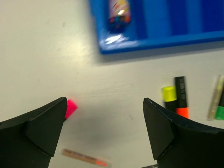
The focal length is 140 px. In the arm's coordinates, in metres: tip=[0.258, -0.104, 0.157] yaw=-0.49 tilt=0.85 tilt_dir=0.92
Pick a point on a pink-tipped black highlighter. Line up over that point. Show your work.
Pink-tipped black highlighter: at (71, 107)
Where the gripper would land: (95, 89)
Error right in the image ≈ -0.049 m
Error up in the image ≈ -0.035 m
Image right, in the arm's axes = (cos(yaw), sin(yaw)) = (cos(-0.49), sin(-0.49)) = (0.882, -0.471)
Image up, in the arm's axes = (-sin(yaw), cos(yaw)) = (0.471, 0.882)
Move = error right × image right + error up × image up = -0.049 × (0.882, -0.471) + (-0.035) × (0.471, 0.882) = (-0.060, -0.008) m
New position = tip + move = (0.258, -0.104) + (-0.060, -0.008) = (0.198, -0.112) m
Distance to move = √((-0.060)² + (-0.008)²) = 0.061 m
Lined up already (within 0.02 m)? 0.061 ≥ 0.02, so no
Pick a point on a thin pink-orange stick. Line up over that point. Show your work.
Thin pink-orange stick: at (84, 157)
Where the gripper would land: (95, 89)
Error right in the image ≈ -0.024 m
Error up in the image ≈ -0.148 m
Image right, in the arm's axes = (cos(yaw), sin(yaw)) = (cos(-0.49), sin(-0.49)) = (0.882, -0.471)
Image up, in the arm's axes = (-sin(yaw), cos(yaw)) = (0.471, 0.882)
Move = error right × image right + error up × image up = -0.024 × (0.882, -0.471) + (-0.148) × (0.471, 0.882) = (-0.091, -0.119) m
New position = tip + move = (0.258, -0.104) + (-0.091, -0.119) = (0.167, -0.223) m
Distance to move = √((-0.091)² + (-0.119)²) = 0.150 m
Lined up already (within 0.02 m)? 0.150 ≥ 0.02, so no
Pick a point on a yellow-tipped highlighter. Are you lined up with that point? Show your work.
Yellow-tipped highlighter: at (170, 96)
Where the gripper would land: (95, 89)
Error right in the image ≈ 0.168 m
Error up in the image ≈ -0.015 m
Image right, in the arm's axes = (cos(yaw), sin(yaw)) = (cos(-0.49), sin(-0.49)) = (0.882, -0.471)
Image up, in the arm's axes = (-sin(yaw), cos(yaw)) = (0.471, 0.882)
Move = error right × image right + error up × image up = 0.168 × (0.882, -0.471) + (-0.015) × (0.471, 0.882) = (0.141, -0.092) m
New position = tip + move = (0.258, -0.104) + (0.141, -0.092) = (0.399, -0.196) m
Distance to move = √(0.141² + (-0.092)²) = 0.168 m
Lined up (within 0.02 m)? 0.168 ≥ 0.02, so no
